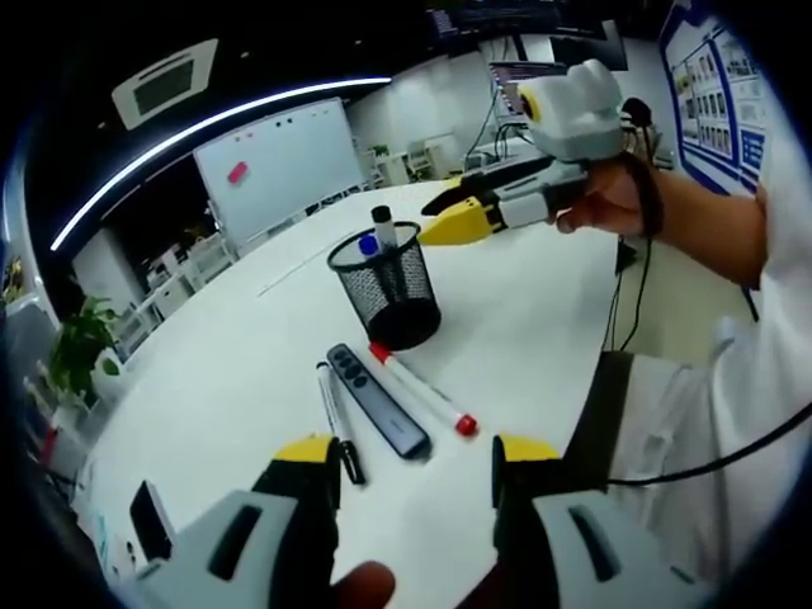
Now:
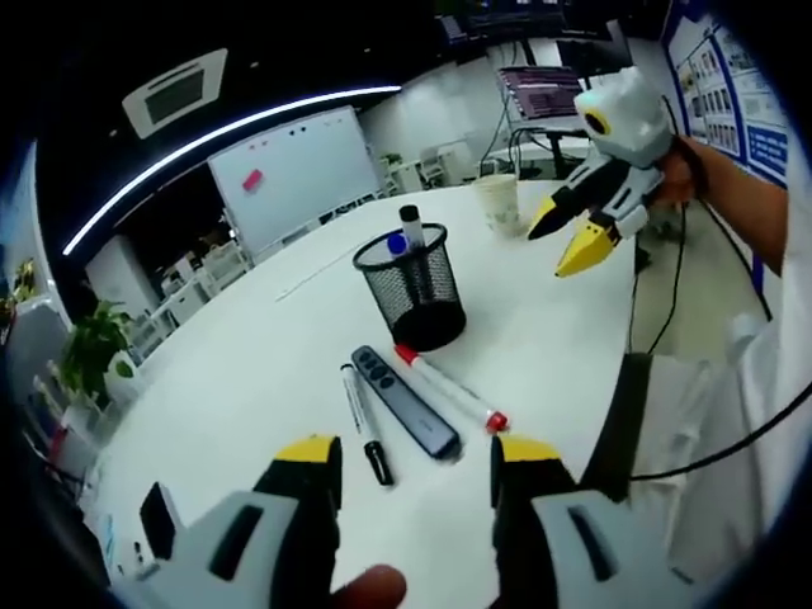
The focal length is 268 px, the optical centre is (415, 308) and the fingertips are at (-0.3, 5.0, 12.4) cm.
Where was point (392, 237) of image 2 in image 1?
[364, 238]
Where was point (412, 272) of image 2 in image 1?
[386, 271]
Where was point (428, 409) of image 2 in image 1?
[399, 409]
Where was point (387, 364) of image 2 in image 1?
[361, 363]
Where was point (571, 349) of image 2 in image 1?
[546, 349]
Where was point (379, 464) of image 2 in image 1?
[351, 464]
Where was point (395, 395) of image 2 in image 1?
[368, 394]
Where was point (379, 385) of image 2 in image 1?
[353, 384]
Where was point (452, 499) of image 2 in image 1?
[425, 499]
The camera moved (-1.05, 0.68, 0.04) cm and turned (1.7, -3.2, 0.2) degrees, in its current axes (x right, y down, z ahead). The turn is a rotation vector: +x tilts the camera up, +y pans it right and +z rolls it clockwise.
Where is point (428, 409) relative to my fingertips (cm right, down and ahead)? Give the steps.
Match in image 1: (399, 409)
Lens distortion: too large to triangulate
Depth ≈ 18.5 cm
Right of the camera ≈ 0.9 cm
Down from the camera ≈ 7.3 cm
Offset = (right, down, depth) − fingertips = (0.9, 7.3, 18.5) − (-0.3, 5.0, 12.4) = (1.2, 2.3, 6.1) cm
Is that point where the fingertips would close? no
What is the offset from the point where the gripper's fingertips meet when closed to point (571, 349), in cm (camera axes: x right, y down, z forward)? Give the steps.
Match in image 1: (546, 349)
Lens distortion: too large to triangulate
Depth ≈ 19.3 cm
Right of the camera ≈ 12.9 cm
Down from the camera ≈ 3.4 cm
Offset = (right, down, depth) − fingertips = (12.9, 3.4, 19.3) − (-0.3, 5.0, 12.4) = (13.2, -1.6, 6.9) cm
Is that point where the fingertips would close? no
